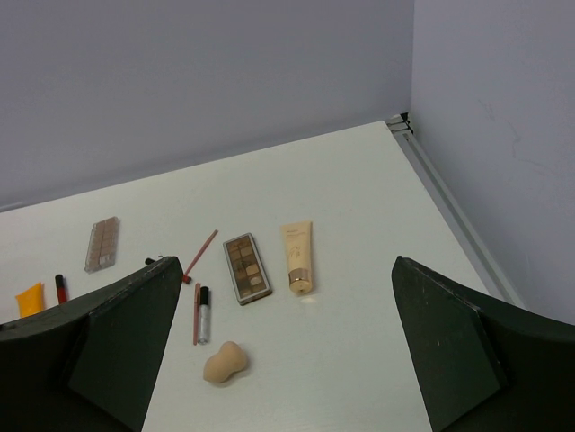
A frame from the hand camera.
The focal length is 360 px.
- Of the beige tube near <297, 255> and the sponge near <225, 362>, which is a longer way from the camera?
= beige tube
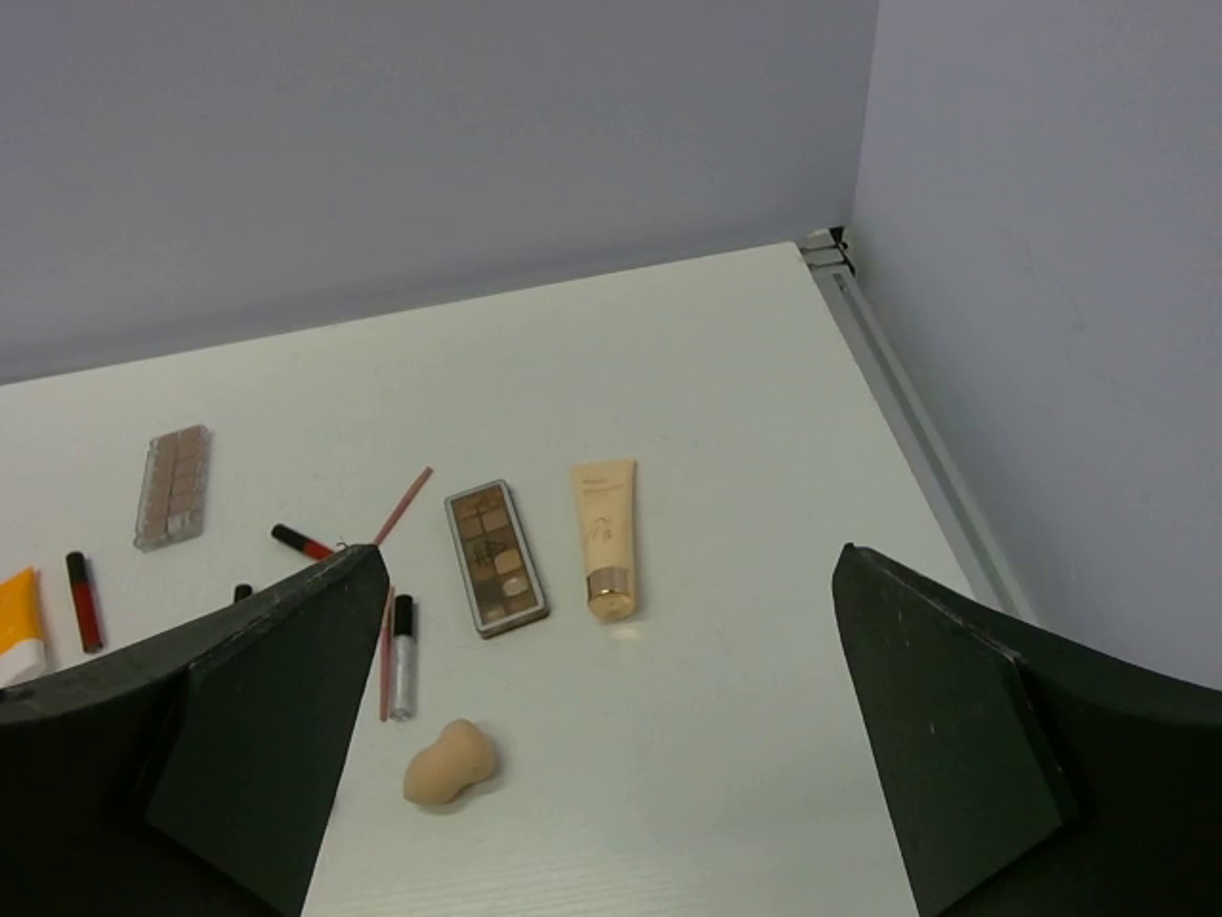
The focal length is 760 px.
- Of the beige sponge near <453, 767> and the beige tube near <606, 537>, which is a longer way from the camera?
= beige tube
